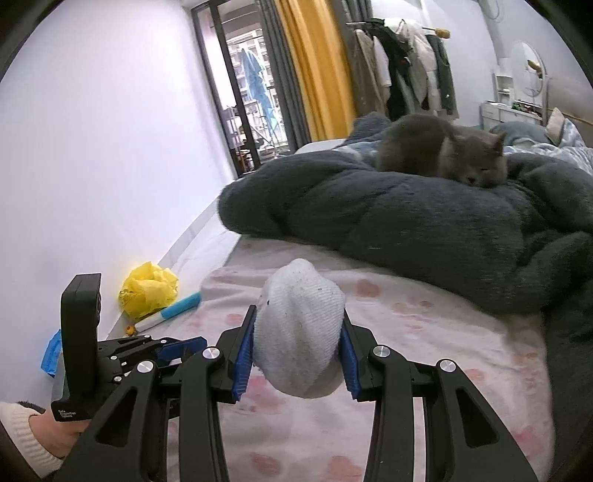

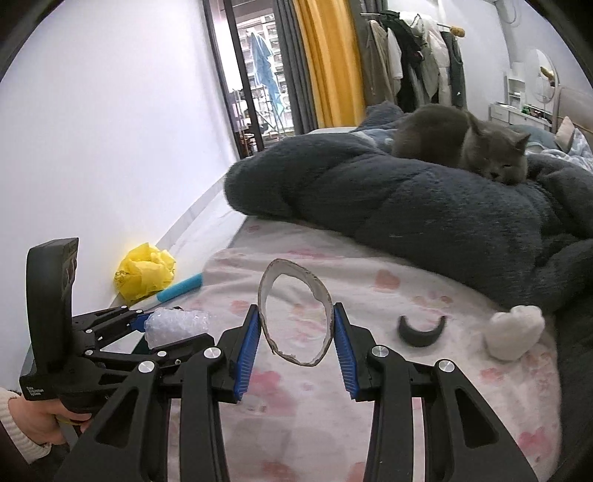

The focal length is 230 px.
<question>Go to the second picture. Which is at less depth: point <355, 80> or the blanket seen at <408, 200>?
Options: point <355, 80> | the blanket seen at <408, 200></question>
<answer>the blanket seen at <408, 200></answer>
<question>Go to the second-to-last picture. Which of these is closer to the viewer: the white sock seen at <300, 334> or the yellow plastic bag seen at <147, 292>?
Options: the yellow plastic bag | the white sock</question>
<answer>the white sock</answer>
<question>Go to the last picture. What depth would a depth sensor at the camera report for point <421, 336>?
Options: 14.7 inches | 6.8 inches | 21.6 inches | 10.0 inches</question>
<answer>6.8 inches</answer>
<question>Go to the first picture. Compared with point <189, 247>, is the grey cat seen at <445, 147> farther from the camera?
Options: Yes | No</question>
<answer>No</answer>
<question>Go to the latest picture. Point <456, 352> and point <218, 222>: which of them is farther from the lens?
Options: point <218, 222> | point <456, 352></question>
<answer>point <218, 222></answer>
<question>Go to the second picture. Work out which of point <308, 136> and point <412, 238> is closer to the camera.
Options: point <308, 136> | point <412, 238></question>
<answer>point <412, 238></answer>
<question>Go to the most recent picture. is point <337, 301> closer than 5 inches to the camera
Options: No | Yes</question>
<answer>No</answer>
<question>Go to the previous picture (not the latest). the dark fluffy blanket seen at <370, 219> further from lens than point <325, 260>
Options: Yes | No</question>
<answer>No</answer>
